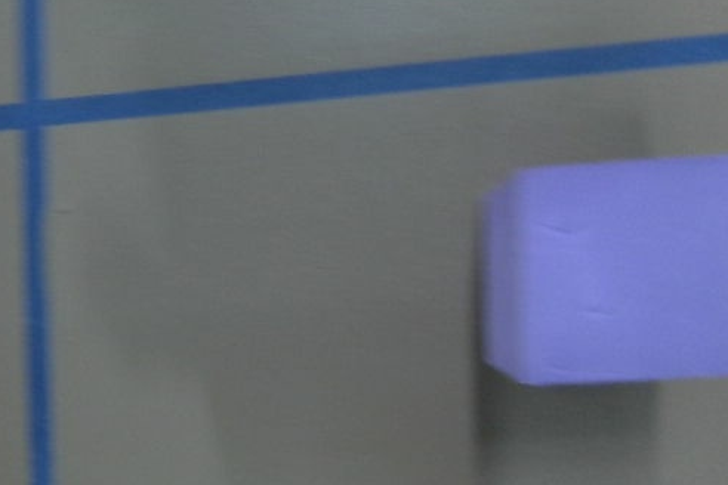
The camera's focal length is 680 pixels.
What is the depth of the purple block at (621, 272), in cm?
18.3
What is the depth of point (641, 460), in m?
0.24
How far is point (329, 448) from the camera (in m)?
0.25
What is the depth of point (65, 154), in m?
0.26
